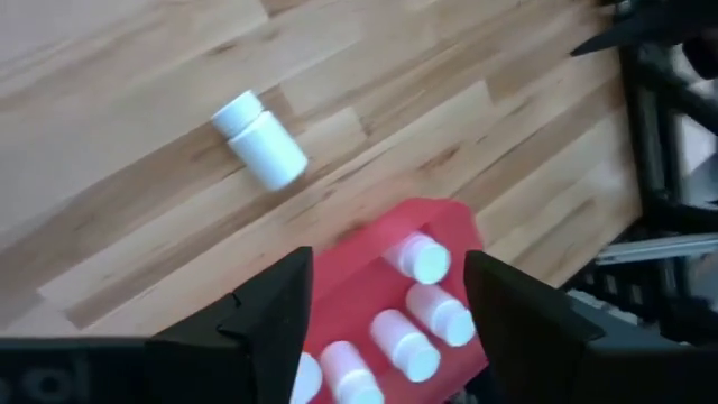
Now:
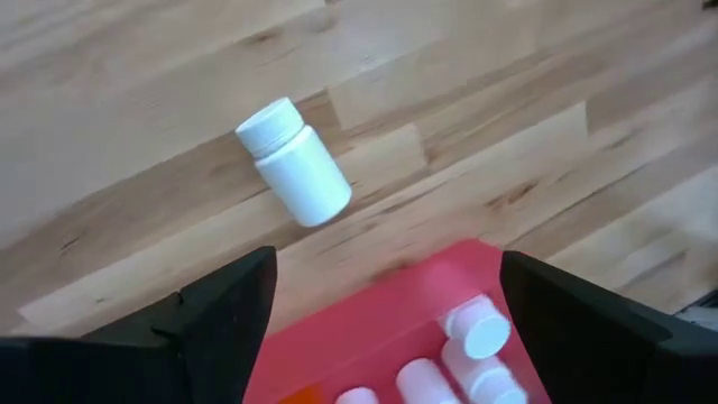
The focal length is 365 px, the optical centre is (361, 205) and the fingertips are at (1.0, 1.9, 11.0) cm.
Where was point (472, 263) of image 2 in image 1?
[417, 216]
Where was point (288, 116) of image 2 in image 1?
[249, 102]
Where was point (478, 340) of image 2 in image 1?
[424, 267]
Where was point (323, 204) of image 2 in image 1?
[287, 169]
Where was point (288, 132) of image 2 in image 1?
[252, 115]
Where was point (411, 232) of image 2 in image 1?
[362, 196]
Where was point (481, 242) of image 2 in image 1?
[423, 199]
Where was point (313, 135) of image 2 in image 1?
[272, 118]
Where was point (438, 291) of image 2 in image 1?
[391, 244]
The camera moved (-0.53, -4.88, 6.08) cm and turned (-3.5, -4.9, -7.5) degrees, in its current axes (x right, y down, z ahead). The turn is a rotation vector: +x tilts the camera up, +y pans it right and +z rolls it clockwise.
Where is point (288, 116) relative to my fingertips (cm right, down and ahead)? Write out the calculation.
In image 1: (249, 102)
Lens distortion: small
With the camera's turn undone = (249, 102) rotated by (3.5, 4.9, 7.5) degrees = (296, 68)
Disparity in y = 68 - 116 = -48 px
Pixels from centre = 68 - 205 = -137 px
Depth = (focal length · move down - pixels from centre · move ahead) / disparity = (365 · (-4.88) - (-137) · 6.08) / (-48) = (-1781.2 - (-832.96)) / (-48) = -948.24 / (-48) = 19.8 cm
Right of the camera = (x - centre x) · depth / focal length = (288 - 361) · 19.8 / 365 = -4.0 cm
Down from the camera = (y - centre y) · depth / focal length = (116 - 205) · 19.8 / 365 = -4.8 cm
From the fingertips = (right, down, depth) - fingertips = (-4.0, -4.8, 19.8) - (1.0, 1.9, 11.0) = (-5.0, -6.7, 8.8) cm
Would closing now pinch that exact spot? no
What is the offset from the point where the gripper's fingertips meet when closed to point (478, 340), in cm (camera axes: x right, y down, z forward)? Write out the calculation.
In image 1: (424, 267)
Lens distortion: small
With the camera's turn undone = (424, 267) rotated by (3.5, 4.9, 7.5) degrees = (449, 255)
Disparity in y = 255 - 340 = -85 px
Pixels from centre = 255 - 205 = 50 px
Depth = (focal length · move down - pixels from centre · move ahead) / disparity = (365 · (-4.88) - 50 · 6.08) / (-85) = (-1781.2 - 304) / (-85) = -2085.2 / (-85) = 24.5 cm
Right of the camera = (x - centre x) · depth / focal length = (478 - 361) · 24.5 / 365 = 7.9 cm
Down from the camera = (y - centre y) · depth / focal length = (340 - 205) · 24.5 / 365 = 9.1 cm
From the fingertips = (right, down, depth) - fingertips = (7.9, 9.1, 24.5) - (1.0, 1.9, 11.0) = (6.9, 7.2, 13.5) cm
Would closing now pinch that exact spot? no
